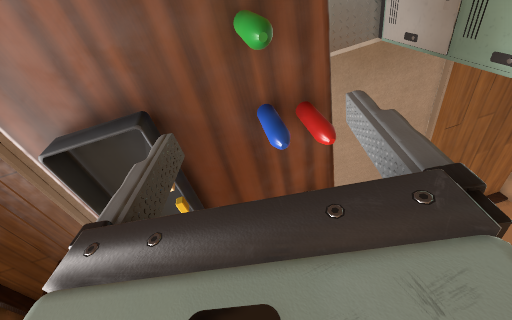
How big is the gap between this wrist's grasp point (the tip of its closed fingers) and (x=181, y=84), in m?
0.194

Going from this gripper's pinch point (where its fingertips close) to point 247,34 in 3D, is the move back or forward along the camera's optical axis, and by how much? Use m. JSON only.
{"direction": "forward", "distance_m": 0.057}

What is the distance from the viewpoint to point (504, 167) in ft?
6.525

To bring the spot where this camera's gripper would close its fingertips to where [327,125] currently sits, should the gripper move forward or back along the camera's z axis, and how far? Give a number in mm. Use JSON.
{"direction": "forward", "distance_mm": 140}

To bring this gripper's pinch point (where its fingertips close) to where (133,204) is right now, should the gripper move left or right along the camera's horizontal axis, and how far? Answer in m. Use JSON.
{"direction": "left", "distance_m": 0.056}

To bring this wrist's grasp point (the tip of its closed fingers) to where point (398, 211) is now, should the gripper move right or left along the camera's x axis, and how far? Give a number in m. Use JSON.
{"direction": "right", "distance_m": 0.032}

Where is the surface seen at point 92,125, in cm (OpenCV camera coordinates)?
(-21.8, -4.6, 30.9)

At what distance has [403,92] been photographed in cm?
129.6

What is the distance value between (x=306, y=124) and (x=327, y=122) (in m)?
0.033

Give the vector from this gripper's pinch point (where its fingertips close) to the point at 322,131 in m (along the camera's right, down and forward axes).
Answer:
(0.082, -0.014, 0.139)

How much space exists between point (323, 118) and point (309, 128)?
0.022 m

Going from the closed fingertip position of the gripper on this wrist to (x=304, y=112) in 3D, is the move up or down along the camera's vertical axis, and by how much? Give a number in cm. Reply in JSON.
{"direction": "up", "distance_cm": 4.7}

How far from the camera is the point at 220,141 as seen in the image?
0.363m

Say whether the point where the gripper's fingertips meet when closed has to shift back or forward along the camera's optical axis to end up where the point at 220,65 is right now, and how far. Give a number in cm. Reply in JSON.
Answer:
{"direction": "forward", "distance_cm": 14.5}

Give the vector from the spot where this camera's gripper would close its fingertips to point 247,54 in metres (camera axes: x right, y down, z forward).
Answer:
(-0.012, -0.113, 0.144)

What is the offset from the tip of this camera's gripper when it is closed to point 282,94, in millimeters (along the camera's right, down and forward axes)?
(37, -74, 186)

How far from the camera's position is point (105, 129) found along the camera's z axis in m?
0.286

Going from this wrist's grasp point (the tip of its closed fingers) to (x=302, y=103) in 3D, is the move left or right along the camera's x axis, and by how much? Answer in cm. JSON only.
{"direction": "right", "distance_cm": 6.9}

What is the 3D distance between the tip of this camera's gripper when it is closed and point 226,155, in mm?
235

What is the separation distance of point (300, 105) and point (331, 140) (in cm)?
8.9
